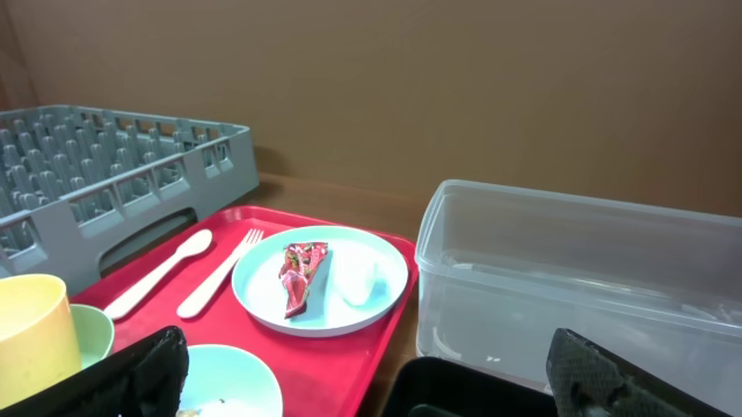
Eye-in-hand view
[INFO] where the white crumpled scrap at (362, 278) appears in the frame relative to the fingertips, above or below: above
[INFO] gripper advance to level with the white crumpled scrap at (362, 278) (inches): 10.2
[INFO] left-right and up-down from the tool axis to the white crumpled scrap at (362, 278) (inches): 0.3 left, 6.4 down
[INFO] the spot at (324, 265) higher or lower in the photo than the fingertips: higher
